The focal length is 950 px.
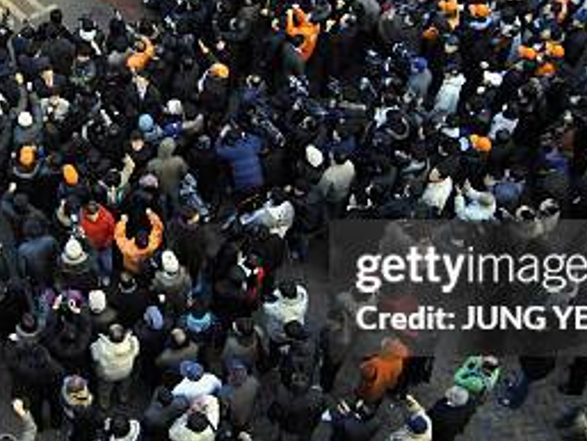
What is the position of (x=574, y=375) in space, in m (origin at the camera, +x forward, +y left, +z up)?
(10.13, -2.82, -1.55)

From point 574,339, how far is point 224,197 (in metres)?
4.08

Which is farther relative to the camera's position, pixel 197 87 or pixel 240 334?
pixel 197 87

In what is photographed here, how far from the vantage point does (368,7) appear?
12.2m

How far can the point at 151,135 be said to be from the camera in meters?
10.1

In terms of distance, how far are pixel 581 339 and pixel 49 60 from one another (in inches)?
260

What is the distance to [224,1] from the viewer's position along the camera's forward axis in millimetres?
12082

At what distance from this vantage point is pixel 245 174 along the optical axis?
10.3 metres

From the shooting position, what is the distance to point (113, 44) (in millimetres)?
11133

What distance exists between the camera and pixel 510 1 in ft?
40.0

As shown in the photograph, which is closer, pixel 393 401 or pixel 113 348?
pixel 113 348

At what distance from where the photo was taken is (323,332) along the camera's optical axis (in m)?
9.28

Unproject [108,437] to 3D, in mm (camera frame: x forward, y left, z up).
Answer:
(8277, 1607, -1864)

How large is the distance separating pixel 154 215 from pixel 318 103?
2.67 m

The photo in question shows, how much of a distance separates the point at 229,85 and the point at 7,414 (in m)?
4.92

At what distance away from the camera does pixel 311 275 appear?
1109cm

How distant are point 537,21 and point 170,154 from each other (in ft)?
16.4

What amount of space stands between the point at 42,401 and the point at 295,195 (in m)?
3.28

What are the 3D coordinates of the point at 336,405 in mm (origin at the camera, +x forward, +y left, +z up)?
(9648, -407, -1806)

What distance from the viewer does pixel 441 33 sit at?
11.6 meters

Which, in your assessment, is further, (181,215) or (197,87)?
(197,87)
